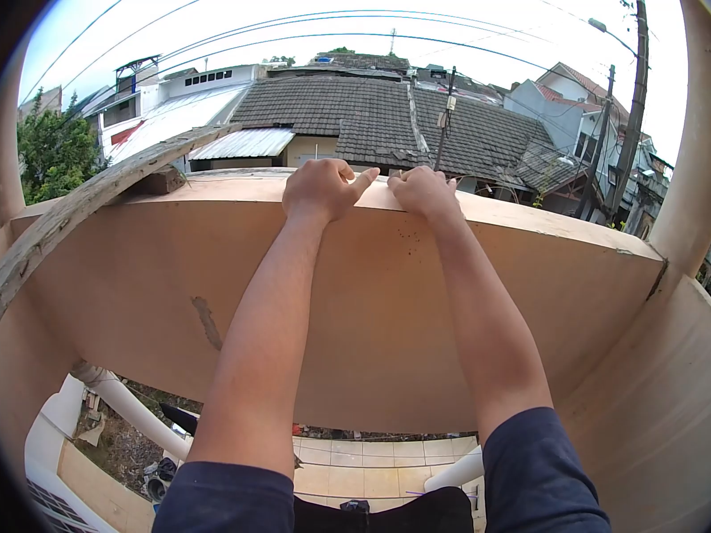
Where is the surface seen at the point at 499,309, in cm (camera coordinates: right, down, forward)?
(15.7, 4.8, 26.7)

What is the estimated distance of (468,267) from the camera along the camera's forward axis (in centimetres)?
30.1

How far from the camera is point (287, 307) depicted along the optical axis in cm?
24.8

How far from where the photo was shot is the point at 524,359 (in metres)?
0.232

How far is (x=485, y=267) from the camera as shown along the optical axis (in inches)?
11.82

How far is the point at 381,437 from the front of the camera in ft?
10.898

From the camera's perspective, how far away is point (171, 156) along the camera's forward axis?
18.50 inches

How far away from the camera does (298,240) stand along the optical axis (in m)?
0.306

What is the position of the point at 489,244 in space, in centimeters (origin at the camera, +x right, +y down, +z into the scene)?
(22.7, -3.8, 42.3)

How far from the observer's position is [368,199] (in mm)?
403

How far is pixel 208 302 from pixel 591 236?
2.824 ft

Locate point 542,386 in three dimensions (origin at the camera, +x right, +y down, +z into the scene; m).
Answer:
(0.198, 0.131, 0.220)

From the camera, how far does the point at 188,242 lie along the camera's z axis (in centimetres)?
45.4
